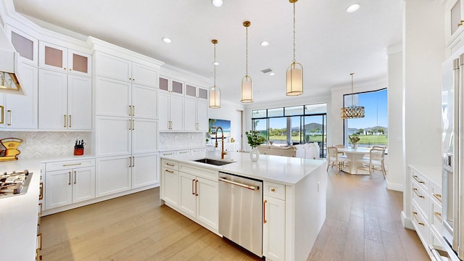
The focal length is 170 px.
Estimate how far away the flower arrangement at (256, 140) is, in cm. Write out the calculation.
Endpoints: (247, 143), (264, 138)
Actual size ≈ 27.3 cm
Apparent size = √((264 − 247)² + (143 − 138)²) = 18 px
Distance from the camera = focal length × actual size / apparent size = 170 × 27.3 / 18 = 257.8 cm
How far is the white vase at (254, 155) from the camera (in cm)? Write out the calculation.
Endpoints: (254, 147), (254, 161)
Actual size ≈ 20.5 cm
Apparent size = 161 − 147 = 14 px
Distance from the camera = focal length × actual size / apparent size = 170 × 20.5 / 14 = 248.9 cm
